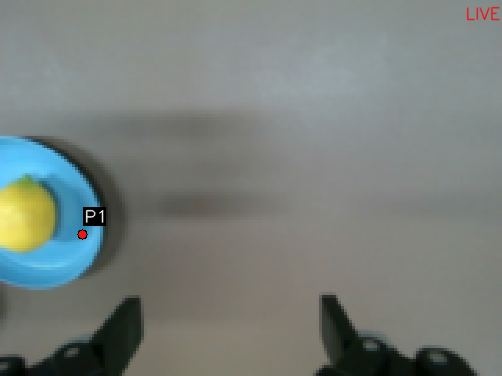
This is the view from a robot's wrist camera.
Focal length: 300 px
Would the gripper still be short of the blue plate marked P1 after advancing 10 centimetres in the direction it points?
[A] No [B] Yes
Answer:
B
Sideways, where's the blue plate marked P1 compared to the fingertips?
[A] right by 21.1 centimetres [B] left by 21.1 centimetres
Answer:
B
